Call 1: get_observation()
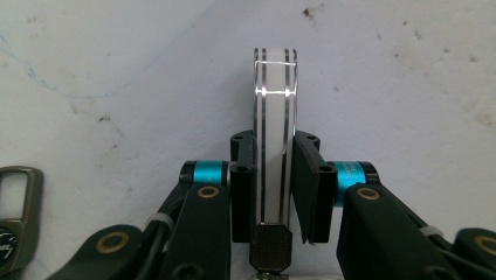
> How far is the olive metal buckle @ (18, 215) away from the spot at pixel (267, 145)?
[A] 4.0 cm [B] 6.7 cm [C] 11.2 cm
[C] 11.2 cm
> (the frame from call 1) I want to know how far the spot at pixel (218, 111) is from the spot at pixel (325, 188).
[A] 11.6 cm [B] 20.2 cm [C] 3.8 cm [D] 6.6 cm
[D] 6.6 cm
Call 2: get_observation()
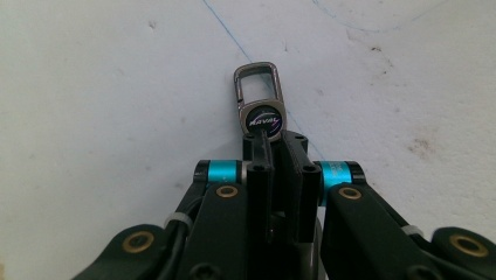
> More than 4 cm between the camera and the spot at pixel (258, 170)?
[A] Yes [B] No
[A] Yes
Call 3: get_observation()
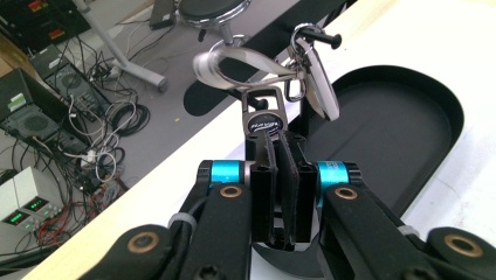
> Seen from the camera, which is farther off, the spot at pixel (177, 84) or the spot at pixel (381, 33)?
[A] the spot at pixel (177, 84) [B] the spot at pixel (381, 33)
[A] the spot at pixel (177, 84)
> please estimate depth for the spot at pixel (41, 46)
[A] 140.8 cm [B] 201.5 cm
[B] 201.5 cm
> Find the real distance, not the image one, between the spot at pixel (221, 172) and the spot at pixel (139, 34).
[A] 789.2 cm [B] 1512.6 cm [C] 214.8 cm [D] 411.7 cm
[C] 214.8 cm
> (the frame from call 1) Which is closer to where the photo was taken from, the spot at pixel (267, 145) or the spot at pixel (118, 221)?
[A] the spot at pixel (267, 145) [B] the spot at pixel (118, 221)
[A] the spot at pixel (267, 145)
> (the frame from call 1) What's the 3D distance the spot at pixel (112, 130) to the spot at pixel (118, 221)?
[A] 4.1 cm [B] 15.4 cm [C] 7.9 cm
[A] 4.1 cm
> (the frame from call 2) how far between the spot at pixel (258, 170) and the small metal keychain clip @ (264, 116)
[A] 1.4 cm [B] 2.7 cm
[B] 2.7 cm
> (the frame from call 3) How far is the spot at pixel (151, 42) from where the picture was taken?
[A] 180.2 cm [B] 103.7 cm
[A] 180.2 cm
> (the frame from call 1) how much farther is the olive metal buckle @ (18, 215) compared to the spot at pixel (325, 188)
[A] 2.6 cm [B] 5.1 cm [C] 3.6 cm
[C] 3.6 cm
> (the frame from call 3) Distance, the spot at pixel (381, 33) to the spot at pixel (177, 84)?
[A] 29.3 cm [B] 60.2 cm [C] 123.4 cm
[C] 123.4 cm
